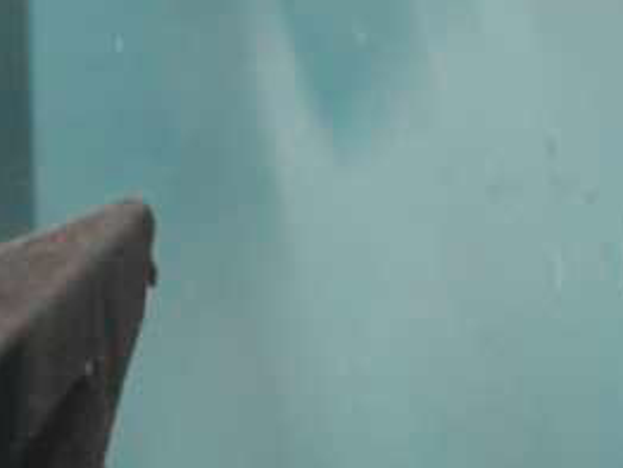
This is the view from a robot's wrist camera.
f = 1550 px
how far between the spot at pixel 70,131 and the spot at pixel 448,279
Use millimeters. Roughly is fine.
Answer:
Approximately 77 mm.
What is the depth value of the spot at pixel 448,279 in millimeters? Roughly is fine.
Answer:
Estimated at 283 mm.
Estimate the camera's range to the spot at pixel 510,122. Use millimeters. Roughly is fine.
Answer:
The spot at pixel 510,122 sits about 308 mm away.
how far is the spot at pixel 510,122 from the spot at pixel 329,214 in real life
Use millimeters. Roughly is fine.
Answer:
Somewhere around 45 mm.
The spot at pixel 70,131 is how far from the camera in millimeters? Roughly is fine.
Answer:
Depth: 293 mm.
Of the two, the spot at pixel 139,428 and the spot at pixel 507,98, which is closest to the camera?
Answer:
The spot at pixel 139,428 sits closer.
